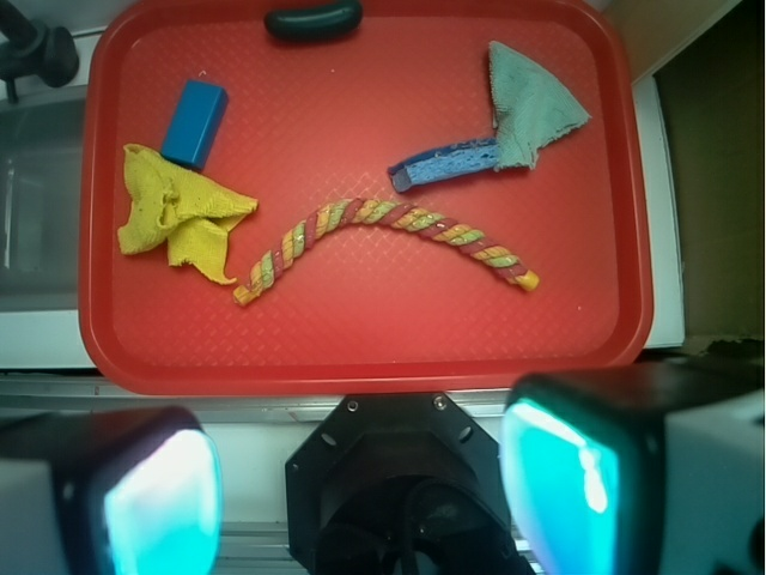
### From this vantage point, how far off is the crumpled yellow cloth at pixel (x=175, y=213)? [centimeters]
~25.5 cm

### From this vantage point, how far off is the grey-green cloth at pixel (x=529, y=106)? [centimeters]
~27.1 cm

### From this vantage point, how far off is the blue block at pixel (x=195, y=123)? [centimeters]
~27.3 cm

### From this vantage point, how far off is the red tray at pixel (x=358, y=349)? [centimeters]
~27.7 cm

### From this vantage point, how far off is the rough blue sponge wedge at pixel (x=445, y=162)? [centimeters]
~26.1 cm

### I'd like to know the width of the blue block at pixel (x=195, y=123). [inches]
~1.3 in

